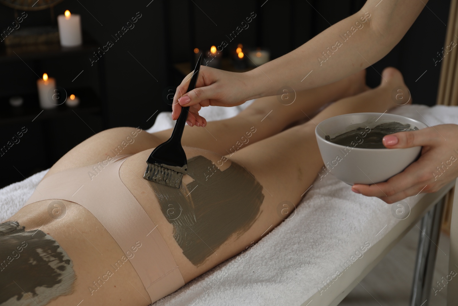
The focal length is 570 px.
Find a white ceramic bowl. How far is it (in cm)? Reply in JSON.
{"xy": [361, 157], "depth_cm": 80.3}
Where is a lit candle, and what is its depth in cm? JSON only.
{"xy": [69, 29], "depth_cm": 174.6}
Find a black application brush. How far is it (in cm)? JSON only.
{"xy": [171, 149], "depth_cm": 88.7}
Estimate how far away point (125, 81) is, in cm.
218.9
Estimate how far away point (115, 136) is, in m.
1.004
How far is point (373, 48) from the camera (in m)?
1.005
